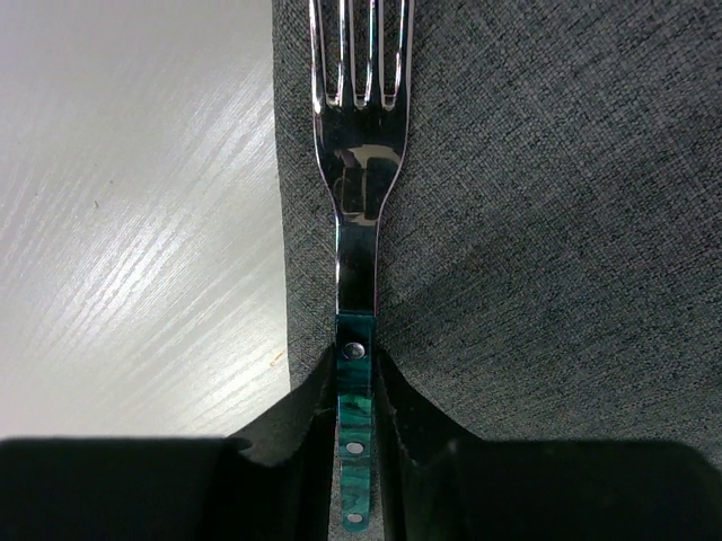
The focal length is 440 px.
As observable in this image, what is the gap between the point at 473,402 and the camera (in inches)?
6.16

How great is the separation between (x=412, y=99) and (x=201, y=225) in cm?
8.3

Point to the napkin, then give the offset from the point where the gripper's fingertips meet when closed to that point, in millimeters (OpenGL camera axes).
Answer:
(542, 227), offset (52, 33, 29)

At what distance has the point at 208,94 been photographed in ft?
0.41

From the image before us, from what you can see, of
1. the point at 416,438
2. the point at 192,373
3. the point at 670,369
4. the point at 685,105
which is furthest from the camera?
the point at 192,373

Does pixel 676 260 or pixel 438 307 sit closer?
pixel 676 260

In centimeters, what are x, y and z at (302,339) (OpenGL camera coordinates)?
(-2.1, -2.5, -16.3)

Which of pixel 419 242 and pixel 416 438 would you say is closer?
pixel 416 438

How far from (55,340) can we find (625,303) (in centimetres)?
23.5

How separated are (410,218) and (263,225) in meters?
0.05

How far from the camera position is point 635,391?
0.452 ft

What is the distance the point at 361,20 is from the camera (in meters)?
0.10

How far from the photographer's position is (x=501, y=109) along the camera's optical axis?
4.26 inches

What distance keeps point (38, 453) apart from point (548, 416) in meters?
0.15

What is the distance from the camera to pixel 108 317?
0.19 meters

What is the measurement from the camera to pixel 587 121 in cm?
10.5

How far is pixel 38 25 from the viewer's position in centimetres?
12.9

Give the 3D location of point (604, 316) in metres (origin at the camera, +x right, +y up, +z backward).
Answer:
(0.072, -0.013, -0.128)
